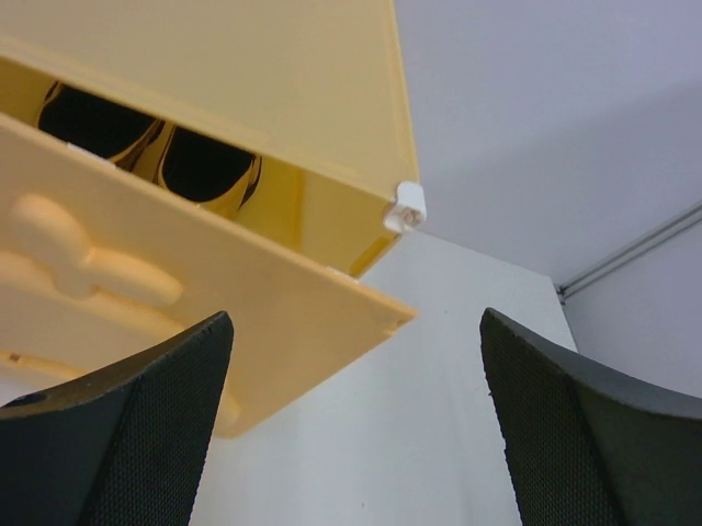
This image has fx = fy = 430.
| fingertips to the sneaker at (x=105, y=128) along approach axis | 19.6 centimeters |
